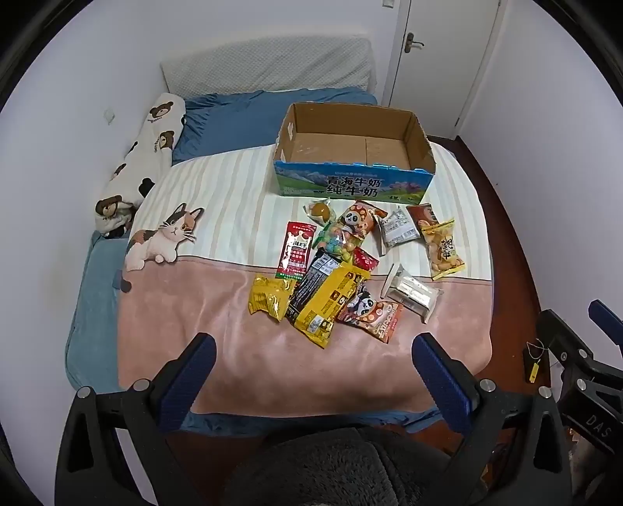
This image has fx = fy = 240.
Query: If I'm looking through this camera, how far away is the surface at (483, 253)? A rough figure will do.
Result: 35 cm.
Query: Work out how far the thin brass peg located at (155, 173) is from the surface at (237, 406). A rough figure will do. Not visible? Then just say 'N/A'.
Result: N/A
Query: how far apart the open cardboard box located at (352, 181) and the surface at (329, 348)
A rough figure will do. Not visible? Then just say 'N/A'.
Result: 25 cm.
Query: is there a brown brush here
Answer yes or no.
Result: No.
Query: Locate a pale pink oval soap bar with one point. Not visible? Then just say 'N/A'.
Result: N/A
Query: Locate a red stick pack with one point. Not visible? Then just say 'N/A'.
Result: (295, 251)
